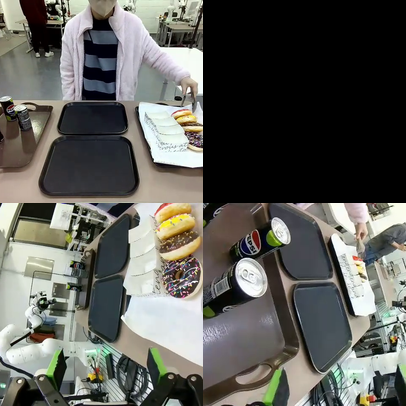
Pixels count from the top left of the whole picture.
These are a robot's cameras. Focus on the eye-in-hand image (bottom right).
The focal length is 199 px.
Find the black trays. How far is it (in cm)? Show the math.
Location: (321, 324)
Endpoints: (312, 283), (334, 363)
Span in the image = sqrt((334 - 312)**2 + (363 - 283)**2) = 83 px
Actual span ~ 26.4 cm
Depth = focal length * actual span / span in the image = 199 * 26.4 / 83 = 63.3 cm
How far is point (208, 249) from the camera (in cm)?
29.6
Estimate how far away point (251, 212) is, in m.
0.417
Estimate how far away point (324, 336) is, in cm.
62.1
